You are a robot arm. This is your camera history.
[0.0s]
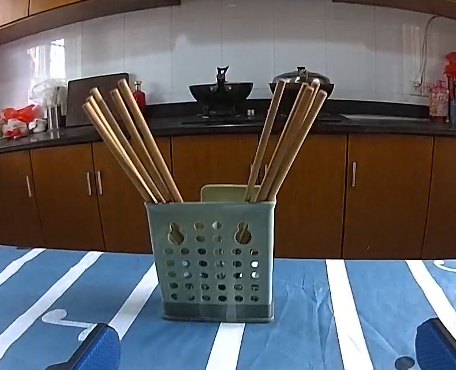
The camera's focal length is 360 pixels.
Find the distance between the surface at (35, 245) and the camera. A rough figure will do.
1.7 m

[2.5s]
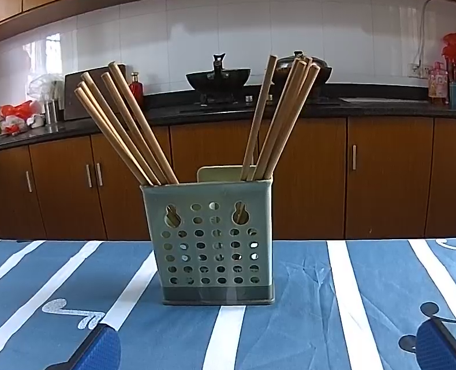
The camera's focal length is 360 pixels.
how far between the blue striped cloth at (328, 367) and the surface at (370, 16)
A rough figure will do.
2.1 m

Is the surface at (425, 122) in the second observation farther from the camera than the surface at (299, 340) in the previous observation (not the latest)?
yes

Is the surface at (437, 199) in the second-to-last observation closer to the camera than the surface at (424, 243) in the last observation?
no

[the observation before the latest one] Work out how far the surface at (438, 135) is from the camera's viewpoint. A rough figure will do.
1.4 m

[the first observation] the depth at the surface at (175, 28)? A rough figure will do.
2.0 m

